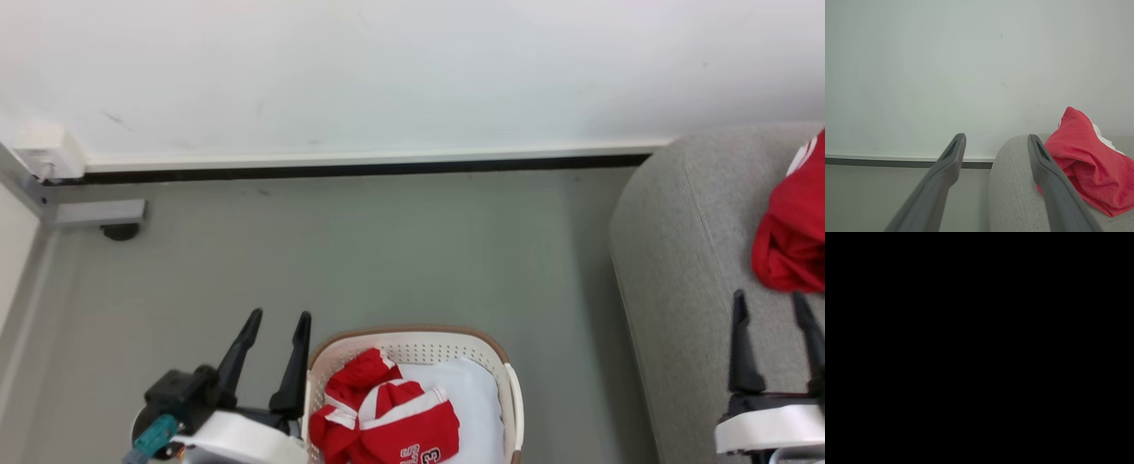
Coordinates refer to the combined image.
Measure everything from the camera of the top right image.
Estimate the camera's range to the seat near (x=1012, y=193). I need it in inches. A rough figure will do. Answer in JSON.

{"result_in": 11}

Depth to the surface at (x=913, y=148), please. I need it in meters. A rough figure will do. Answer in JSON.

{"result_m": 0.74}

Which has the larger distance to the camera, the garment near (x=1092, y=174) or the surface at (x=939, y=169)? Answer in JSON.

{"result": "garment near (x=1092, y=174)"}

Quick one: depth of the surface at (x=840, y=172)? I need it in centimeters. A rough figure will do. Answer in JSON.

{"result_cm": 74}

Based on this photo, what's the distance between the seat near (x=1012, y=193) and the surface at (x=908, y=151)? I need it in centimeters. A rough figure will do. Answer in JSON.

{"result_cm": 60}

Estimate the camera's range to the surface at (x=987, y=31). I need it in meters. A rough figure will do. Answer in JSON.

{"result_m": 0.55}

